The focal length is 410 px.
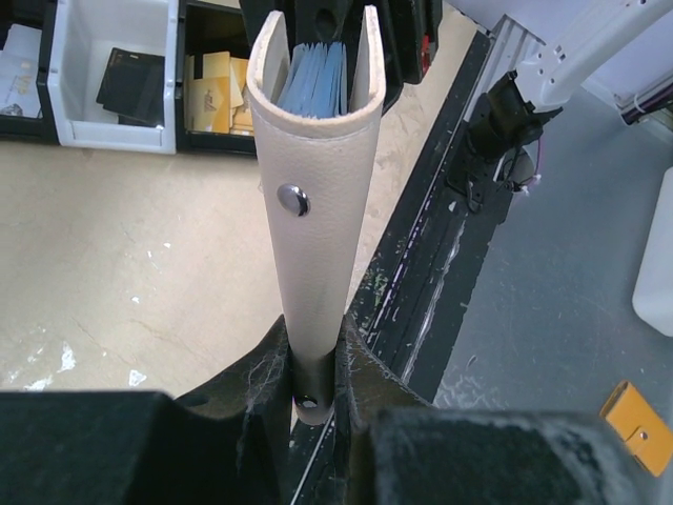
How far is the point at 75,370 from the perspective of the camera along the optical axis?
0.423 meters

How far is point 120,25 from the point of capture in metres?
0.504

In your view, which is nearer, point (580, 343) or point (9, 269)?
point (9, 269)

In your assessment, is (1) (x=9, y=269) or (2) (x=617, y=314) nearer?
(1) (x=9, y=269)

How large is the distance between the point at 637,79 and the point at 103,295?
94.4 cm

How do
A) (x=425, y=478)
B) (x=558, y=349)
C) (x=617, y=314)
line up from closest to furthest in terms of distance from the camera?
(x=425, y=478) → (x=558, y=349) → (x=617, y=314)

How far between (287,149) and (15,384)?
0.489 m

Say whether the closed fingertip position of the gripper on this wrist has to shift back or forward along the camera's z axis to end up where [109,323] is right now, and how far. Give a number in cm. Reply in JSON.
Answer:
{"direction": "forward", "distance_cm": 29.6}

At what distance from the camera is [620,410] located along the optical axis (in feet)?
1.885

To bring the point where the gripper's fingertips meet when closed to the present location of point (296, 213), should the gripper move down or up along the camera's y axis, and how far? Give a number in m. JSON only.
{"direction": "up", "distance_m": 0.032}

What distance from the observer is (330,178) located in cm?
6.8

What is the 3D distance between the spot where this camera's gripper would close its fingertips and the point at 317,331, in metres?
0.045

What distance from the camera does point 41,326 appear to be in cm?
42.5

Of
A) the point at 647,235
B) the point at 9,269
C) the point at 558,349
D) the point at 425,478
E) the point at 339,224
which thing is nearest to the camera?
the point at 425,478

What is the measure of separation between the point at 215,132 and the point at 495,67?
1.704 feet

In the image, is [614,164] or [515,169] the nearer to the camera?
[515,169]

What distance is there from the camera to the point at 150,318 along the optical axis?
0.457 meters

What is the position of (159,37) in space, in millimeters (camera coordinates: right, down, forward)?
(-234, -280, 519)

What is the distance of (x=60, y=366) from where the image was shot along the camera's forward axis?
420mm

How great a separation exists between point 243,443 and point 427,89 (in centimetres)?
69.4

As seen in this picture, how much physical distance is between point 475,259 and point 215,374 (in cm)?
38.5

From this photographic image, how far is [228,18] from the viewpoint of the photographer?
20.11 inches

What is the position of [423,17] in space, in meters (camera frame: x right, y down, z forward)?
(0.032, -0.095, 0.161)

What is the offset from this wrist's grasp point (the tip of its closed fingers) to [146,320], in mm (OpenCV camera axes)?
(-210, 47, 307)

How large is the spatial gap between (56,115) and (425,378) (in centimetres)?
52.3

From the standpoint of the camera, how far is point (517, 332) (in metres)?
0.582

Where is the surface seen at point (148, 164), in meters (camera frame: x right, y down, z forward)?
(-0.239, -0.113, 0.502)
